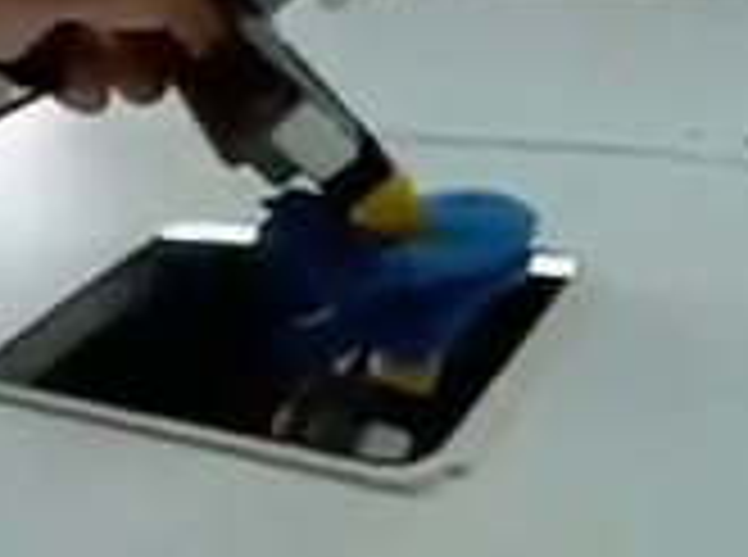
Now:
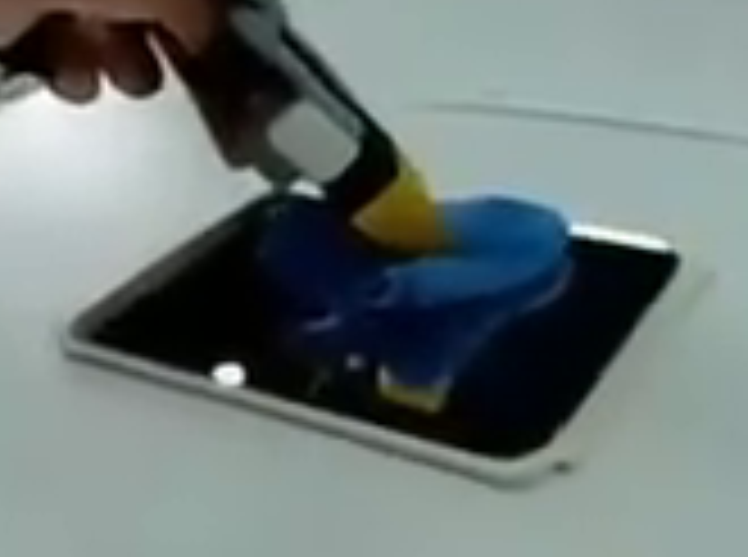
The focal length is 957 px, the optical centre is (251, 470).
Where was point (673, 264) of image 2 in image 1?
[562, 281]
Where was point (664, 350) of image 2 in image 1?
[559, 357]
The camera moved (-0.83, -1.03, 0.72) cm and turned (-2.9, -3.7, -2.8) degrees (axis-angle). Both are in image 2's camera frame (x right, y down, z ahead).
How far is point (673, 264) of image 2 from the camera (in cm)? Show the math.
Match in image 1: (562, 281)
Lens distortion: too large to triangulate
Depth by eye ≈ 36.1 cm
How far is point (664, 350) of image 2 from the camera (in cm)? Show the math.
Match in image 1: (559, 357)
Lens distortion: too large to triangulate
Depth by eye ≈ 32.2 cm
